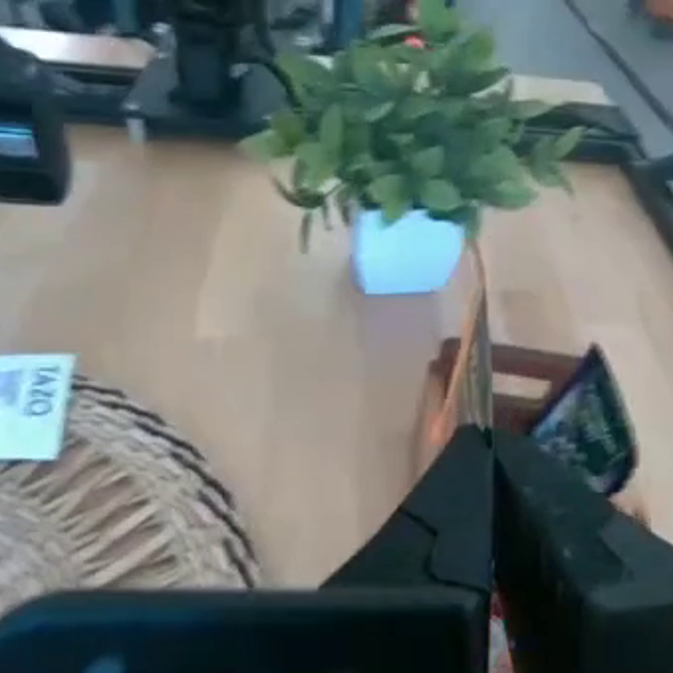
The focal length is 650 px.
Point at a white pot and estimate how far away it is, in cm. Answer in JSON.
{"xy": [405, 255], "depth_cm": 39.1}
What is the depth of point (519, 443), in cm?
9.7
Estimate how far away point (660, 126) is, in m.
2.798
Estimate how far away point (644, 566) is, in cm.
6.3
